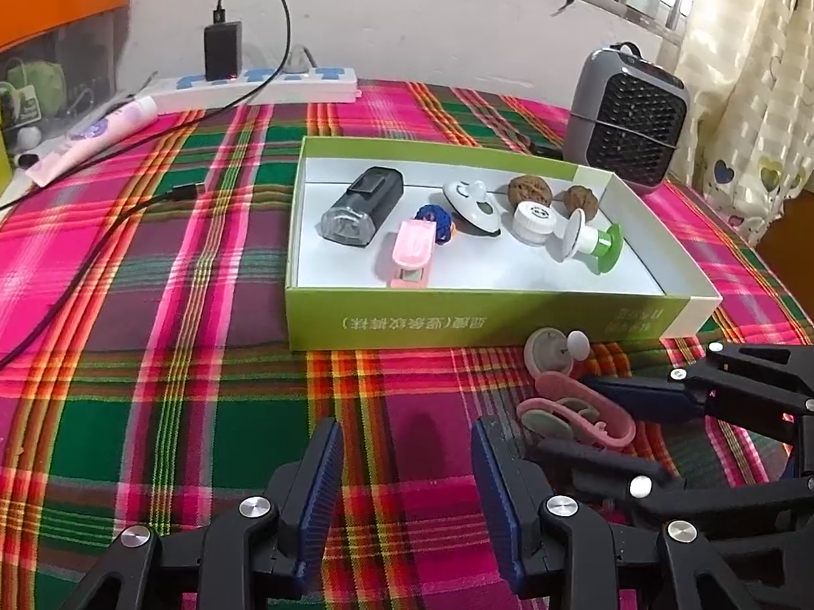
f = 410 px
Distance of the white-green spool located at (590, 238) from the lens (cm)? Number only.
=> 22.6
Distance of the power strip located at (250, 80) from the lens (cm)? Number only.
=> 35.6
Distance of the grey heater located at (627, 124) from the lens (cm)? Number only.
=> 29.2
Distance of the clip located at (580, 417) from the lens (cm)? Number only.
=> 14.6
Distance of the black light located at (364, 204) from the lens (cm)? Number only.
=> 21.0
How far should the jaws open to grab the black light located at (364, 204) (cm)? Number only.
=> 2.8
